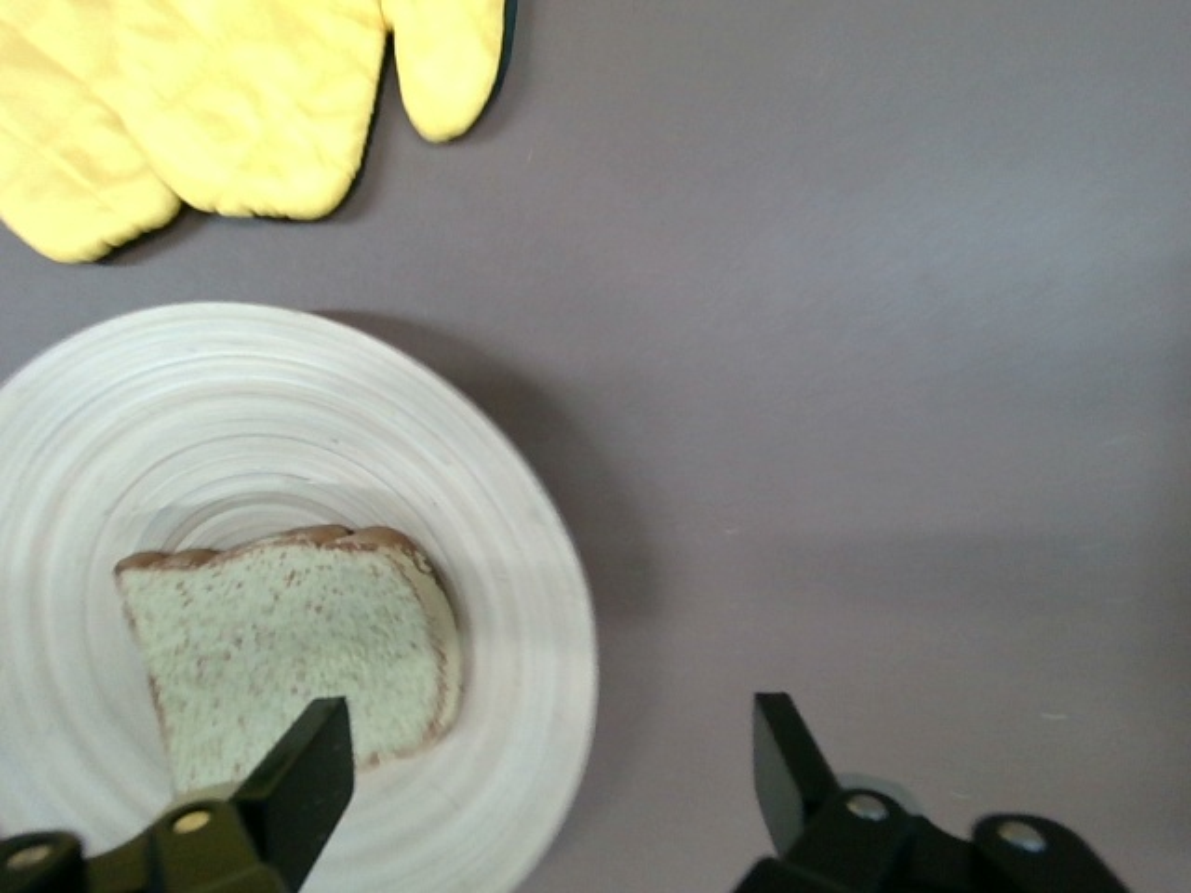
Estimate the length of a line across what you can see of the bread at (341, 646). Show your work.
True size ≈ 13.5 cm
Edge pixels: (149, 675), (457, 630)
Apparent size = √((457 − 149)² + (675 − 630)²) = 311 px
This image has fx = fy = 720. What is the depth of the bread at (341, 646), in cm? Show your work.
Distance from the camera = focal length × true size / apparent size = 720 × 13.5 / 311 = 31.3 cm
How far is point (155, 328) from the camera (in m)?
0.276
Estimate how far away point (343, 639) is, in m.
0.305
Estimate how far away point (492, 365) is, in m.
0.318
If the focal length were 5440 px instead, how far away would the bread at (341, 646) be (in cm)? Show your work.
Distance from the camera = focal length × true size / apparent size = 5440 × 13.5 / 311 = 236.1 cm
